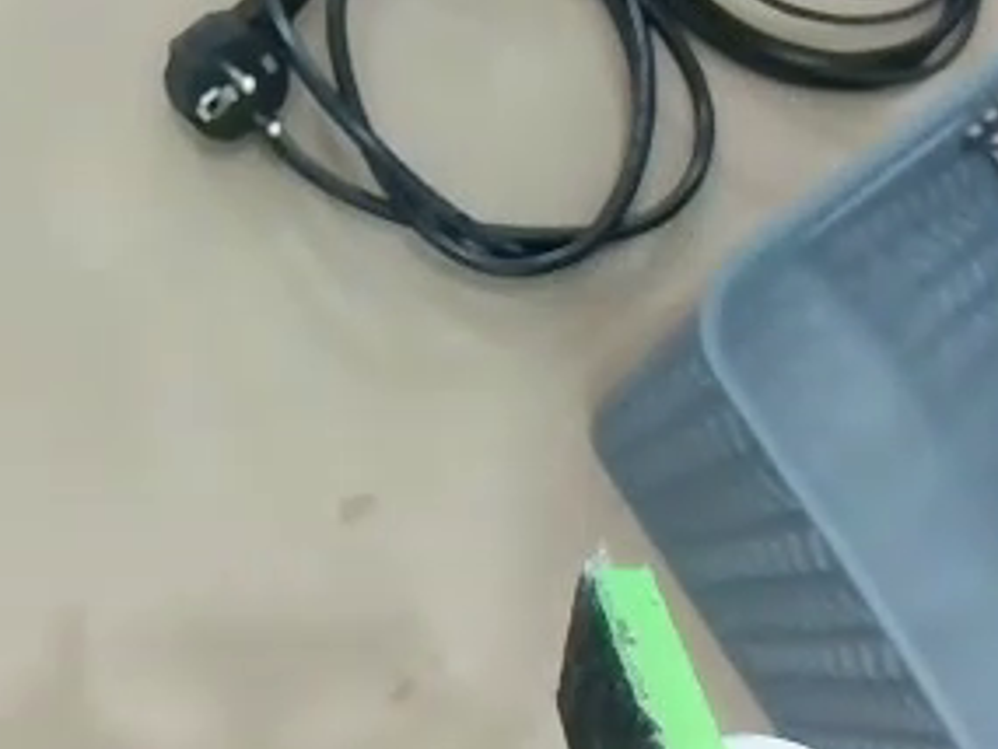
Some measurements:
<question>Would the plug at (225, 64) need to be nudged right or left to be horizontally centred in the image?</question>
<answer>right</answer>
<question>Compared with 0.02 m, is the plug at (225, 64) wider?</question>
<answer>yep</answer>
